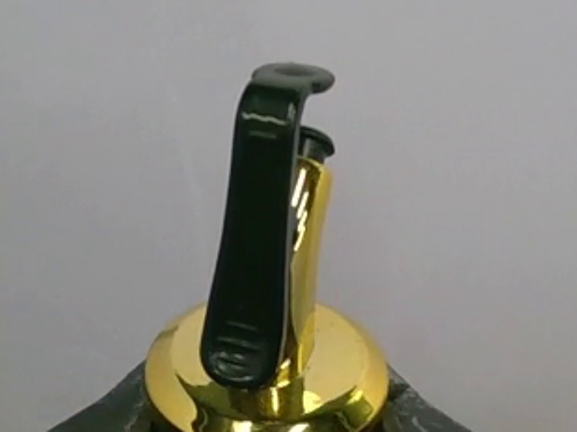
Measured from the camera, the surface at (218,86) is 16.9 inches away.
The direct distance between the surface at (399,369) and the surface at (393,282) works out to 2.6 inches.
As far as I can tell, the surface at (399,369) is 18.7 inches from the camera.
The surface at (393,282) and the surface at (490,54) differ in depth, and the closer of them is the surface at (490,54).
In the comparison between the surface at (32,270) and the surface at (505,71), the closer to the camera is the surface at (505,71).
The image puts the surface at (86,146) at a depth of 18.6 inches.
